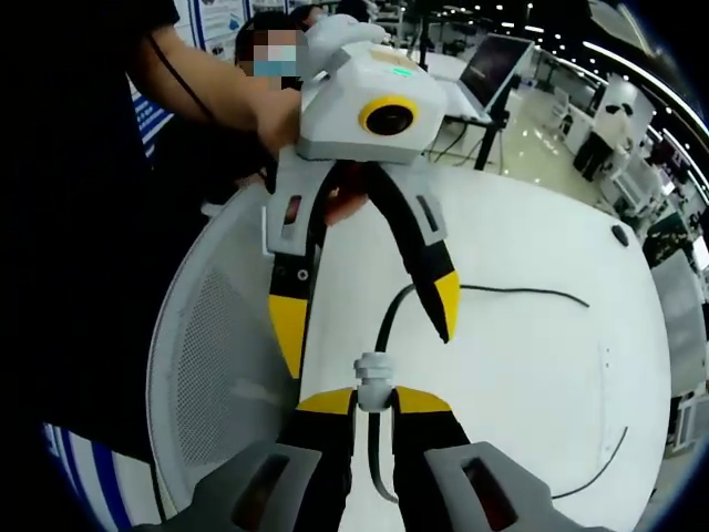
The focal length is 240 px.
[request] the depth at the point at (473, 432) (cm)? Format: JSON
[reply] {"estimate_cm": 24.8}
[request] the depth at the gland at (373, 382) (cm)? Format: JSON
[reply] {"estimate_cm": 11.0}
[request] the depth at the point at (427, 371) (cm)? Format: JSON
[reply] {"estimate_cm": 29.5}
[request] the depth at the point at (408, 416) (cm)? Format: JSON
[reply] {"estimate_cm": 7.9}
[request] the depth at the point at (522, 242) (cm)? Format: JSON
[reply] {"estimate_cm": 40.5}
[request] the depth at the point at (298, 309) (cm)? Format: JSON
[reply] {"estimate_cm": 12.0}
